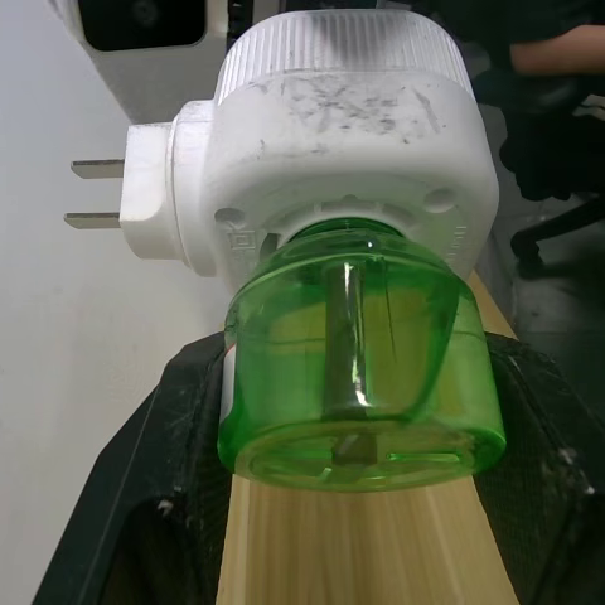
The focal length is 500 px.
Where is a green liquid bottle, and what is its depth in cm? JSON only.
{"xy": [359, 390], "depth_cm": 6.3}
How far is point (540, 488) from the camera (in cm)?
6.4
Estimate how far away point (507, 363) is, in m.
0.073
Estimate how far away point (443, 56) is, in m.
0.096
